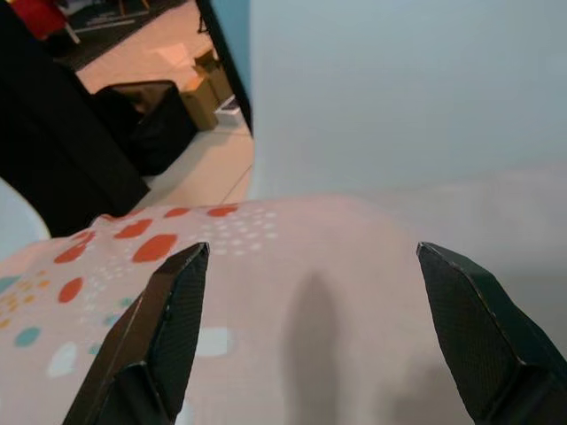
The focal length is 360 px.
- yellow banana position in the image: Yellow banana not found
- the patterned cloth at (x=266, y=302) camera depth: 7 inches
- the spot at pixel (x=225, y=345) depth from viewpoint: 6 inches
